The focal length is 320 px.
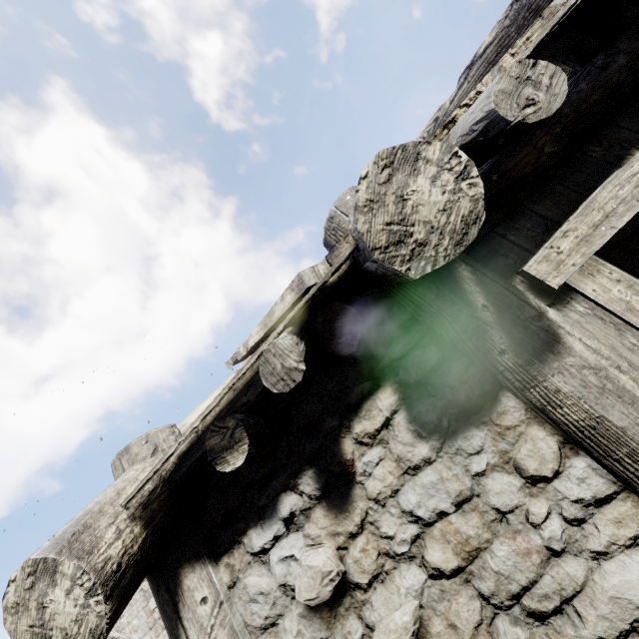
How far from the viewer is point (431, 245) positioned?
137 centimetres

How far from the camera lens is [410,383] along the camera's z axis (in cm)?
194

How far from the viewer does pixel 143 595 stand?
46.9ft

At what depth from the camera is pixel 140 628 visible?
45.7 feet

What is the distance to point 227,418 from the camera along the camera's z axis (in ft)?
6.34

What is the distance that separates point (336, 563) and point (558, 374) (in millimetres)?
1530

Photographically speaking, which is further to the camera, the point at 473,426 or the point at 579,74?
the point at 579,74

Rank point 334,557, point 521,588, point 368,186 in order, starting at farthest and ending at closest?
point 334,557 > point 521,588 > point 368,186

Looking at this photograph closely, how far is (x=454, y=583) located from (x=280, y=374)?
139 cm

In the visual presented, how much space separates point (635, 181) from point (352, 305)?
1749mm

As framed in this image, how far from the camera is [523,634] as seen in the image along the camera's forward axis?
147 cm

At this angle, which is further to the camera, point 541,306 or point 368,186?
point 541,306

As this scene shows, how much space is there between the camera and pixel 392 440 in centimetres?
190

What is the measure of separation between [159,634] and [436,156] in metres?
20.1

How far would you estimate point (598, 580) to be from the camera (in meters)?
1.43

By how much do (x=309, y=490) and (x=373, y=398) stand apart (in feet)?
2.32

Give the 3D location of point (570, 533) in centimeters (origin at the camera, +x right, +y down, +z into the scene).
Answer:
(118, 101, 150)

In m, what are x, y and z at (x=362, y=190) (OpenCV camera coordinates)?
(0.19, -0.57, 1.40)

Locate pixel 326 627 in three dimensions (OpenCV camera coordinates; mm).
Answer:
(42, 1711, 1774)

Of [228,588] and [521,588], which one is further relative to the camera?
[228,588]

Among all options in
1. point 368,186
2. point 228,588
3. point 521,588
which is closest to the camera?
point 368,186

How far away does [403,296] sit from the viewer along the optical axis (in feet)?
6.64

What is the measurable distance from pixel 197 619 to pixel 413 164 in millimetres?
2742
